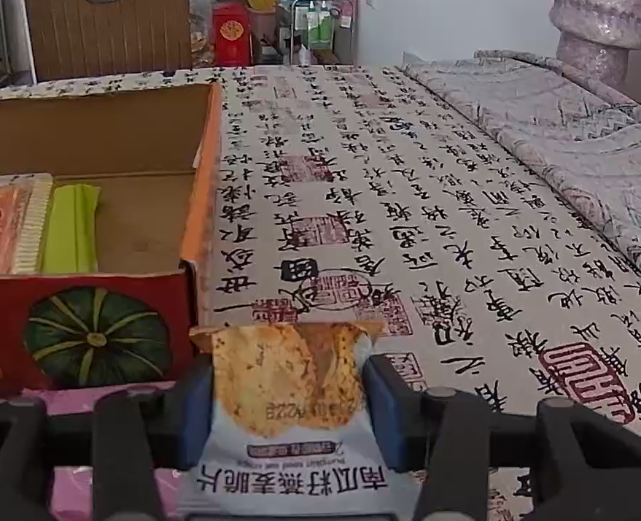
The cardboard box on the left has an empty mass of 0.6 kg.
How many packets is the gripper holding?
Just one

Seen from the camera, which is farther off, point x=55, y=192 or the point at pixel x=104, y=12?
The point at pixel x=104, y=12.

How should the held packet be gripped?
Grip it gently by the sides so the brittle contents don't get crushed.

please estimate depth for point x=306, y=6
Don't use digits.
One hundred eighty-four centimetres.

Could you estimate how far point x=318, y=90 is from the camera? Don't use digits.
Fifty-nine centimetres.

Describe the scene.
A gripper holds a snack packet above a surface covered with a cloth printed with Chinese calligraphy and red seal designs. An open cardboard box with a few packages inside sits on the left. Shelves and assorted items are in the background near a white wall.

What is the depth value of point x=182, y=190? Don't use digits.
Thirty-seven centimetres.

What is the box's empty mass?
The box's empty mass is 0.6 kg.

